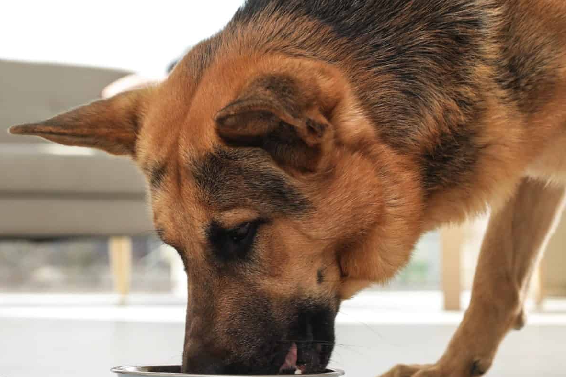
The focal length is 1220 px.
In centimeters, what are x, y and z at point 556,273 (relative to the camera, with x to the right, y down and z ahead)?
(148, 47, 687)

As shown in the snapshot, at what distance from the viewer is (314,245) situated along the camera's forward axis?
5.56ft

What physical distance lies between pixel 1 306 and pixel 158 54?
2.96 metres

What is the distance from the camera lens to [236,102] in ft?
5.11

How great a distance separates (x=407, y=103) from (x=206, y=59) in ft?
0.99

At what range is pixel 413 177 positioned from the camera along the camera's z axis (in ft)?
5.94

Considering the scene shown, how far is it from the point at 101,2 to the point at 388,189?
732 cm

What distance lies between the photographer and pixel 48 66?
273 inches

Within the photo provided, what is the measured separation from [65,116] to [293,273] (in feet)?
1.62

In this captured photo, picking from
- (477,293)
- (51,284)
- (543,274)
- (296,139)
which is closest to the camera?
(296,139)

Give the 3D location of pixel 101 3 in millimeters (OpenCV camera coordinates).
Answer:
(-1314, -1342, 8812)

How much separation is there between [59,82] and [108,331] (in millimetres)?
2952

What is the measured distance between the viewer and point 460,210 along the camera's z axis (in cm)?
193

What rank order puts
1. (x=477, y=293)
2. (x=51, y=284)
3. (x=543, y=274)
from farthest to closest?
(x=51, y=284)
(x=543, y=274)
(x=477, y=293)

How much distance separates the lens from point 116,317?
17.3 ft

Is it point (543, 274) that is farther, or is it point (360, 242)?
point (543, 274)

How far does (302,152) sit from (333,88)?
0.40 feet

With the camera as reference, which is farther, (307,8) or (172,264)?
(172,264)

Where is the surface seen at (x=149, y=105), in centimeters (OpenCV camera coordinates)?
(-20, -13, 187)

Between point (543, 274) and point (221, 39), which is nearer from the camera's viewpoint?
point (221, 39)

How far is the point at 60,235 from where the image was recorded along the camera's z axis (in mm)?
6301

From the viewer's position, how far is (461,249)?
5876mm

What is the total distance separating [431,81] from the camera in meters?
1.82
